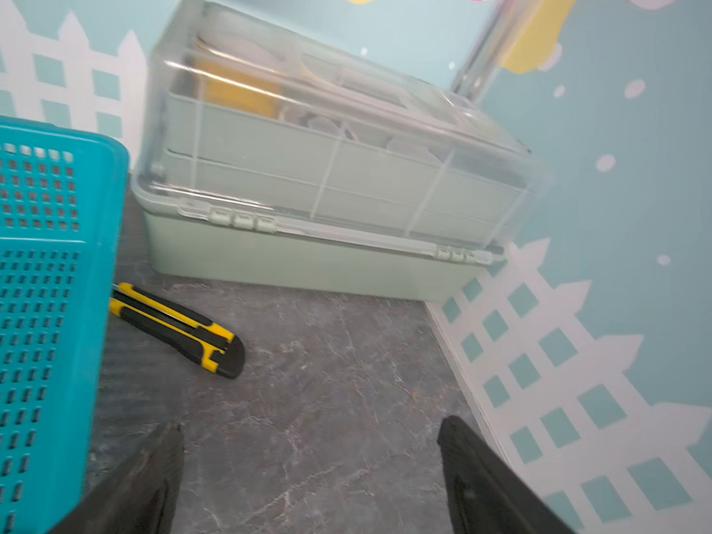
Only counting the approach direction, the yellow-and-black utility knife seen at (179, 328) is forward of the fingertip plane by 7 in.
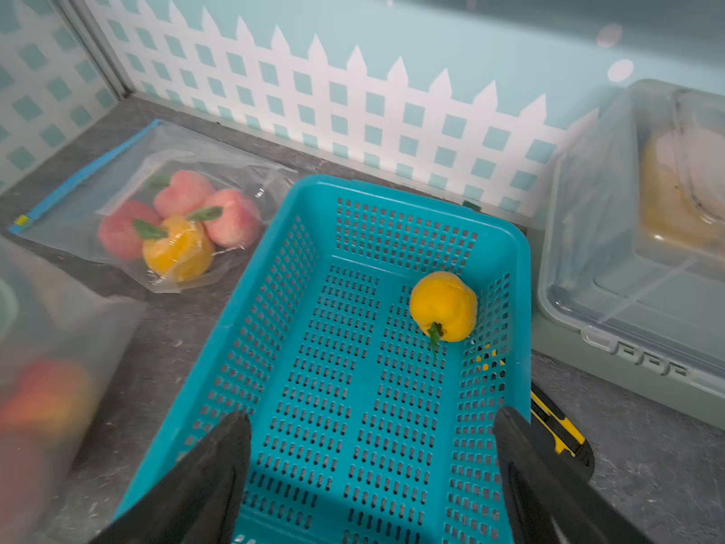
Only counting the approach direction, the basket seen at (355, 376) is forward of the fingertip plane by 8 in.
